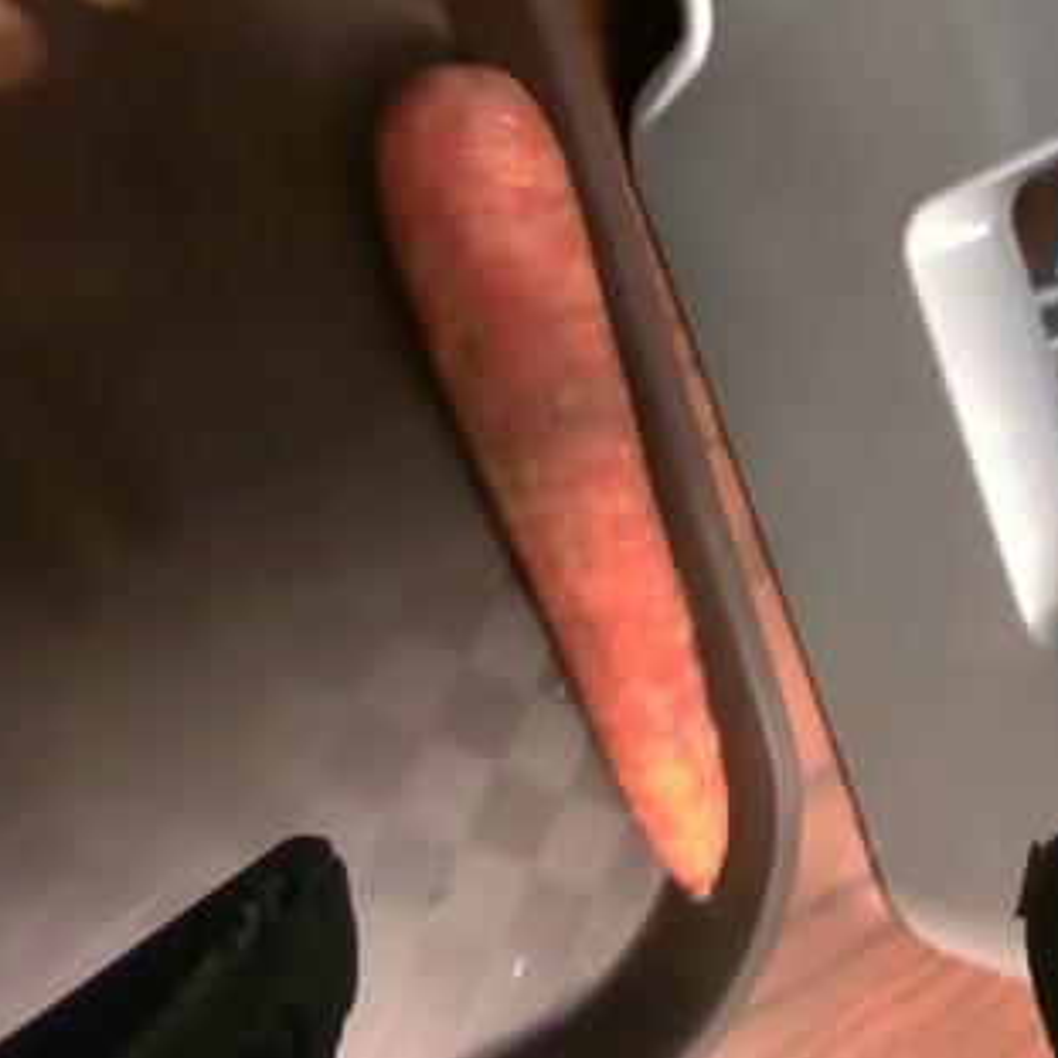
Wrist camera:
Can you estimate how wide the carrot at column 481, row 209 actually is? Measure in centimeters. Roughly 2.2 centimetres.
How far is the carrot at column 481, row 209 from where the picture was taken? Measure in centimeters. I'd say 15.1 centimetres.
Whats the length of the carrot at column 481, row 209
Measure in centimeters. I'd put the carrot at column 481, row 209 at 12.9 centimetres.
